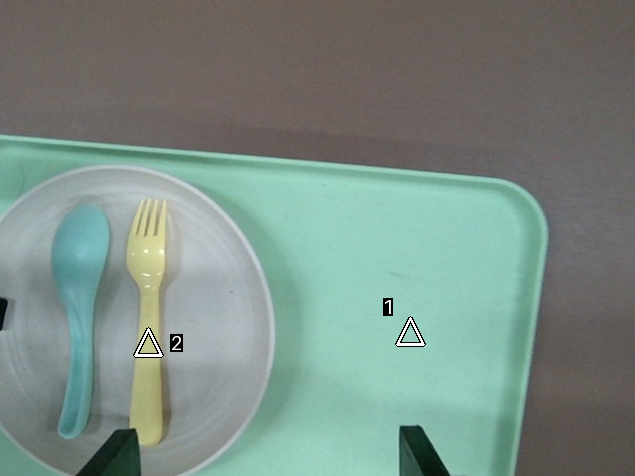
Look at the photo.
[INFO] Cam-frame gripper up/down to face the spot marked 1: Up.
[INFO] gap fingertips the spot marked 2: 14.5 cm.
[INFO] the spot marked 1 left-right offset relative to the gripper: 8.1 cm to the right.
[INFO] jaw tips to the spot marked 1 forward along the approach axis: 11.0 cm.
